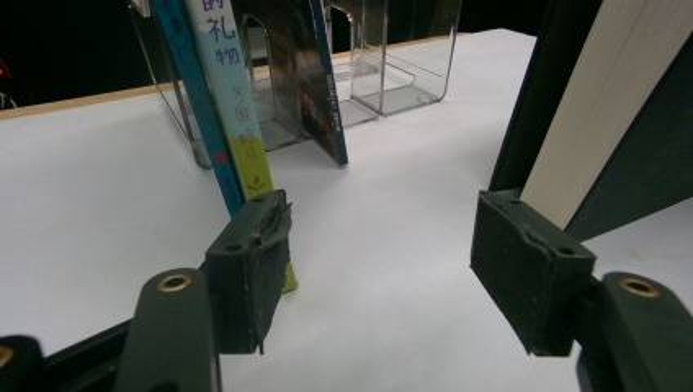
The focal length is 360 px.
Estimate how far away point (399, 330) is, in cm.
15.4
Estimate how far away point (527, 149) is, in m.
0.214
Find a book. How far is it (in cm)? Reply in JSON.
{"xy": [641, 28], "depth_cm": 13.4}
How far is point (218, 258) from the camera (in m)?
0.068
